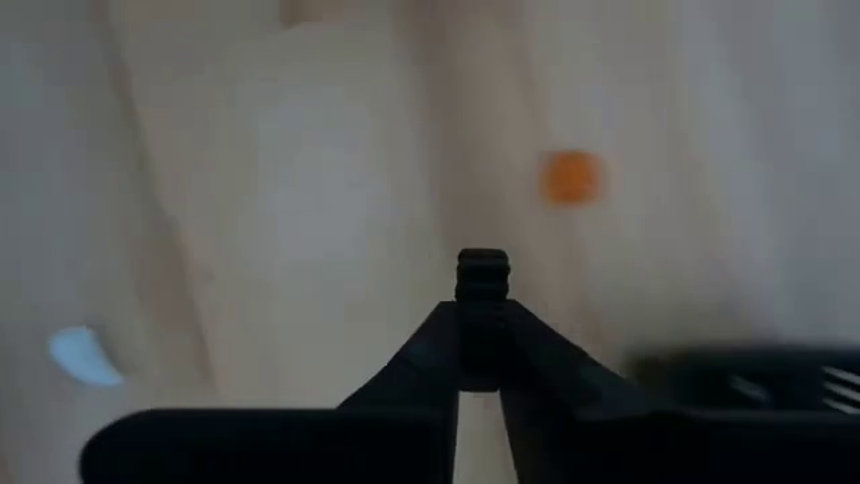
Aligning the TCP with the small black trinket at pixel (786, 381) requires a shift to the right.
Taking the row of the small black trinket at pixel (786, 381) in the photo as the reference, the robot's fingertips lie above it.
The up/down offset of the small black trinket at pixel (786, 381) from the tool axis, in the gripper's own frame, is 7 cm down.
